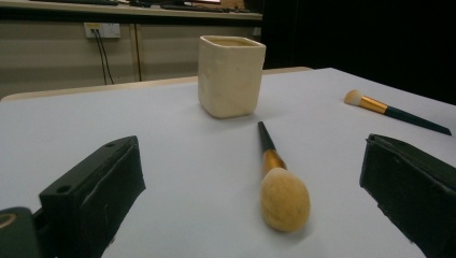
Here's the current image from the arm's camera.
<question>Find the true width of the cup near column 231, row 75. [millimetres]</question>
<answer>About 93 mm.</answer>
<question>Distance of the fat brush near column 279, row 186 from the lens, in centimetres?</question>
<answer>About 18.5 cm.</answer>
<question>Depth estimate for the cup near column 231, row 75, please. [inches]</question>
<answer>About 12.6 in.</answer>
